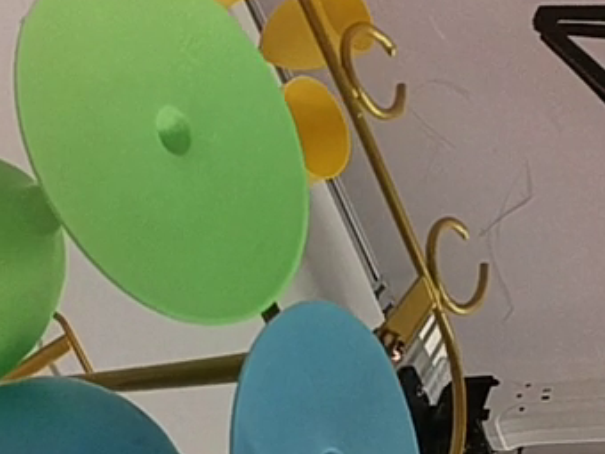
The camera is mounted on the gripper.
(1) what depth is the surface at [185, 150] at
Solution: 11.0 cm
(2) Depth reading at the surface at [424, 100]?
Solution: 69.3 cm
(3) Please determine whether the surface at [221, 299] is closer to the camera than the surface at [477, 166].
Solution: yes
(4) Which one is closer to the lens, the surface at [96, 351] or the surface at [298, 234], in this image?
Solution: the surface at [298, 234]
(5) How far does the surface at [338, 260] lie from the point of view of this shot?
Solution: 72.7 cm
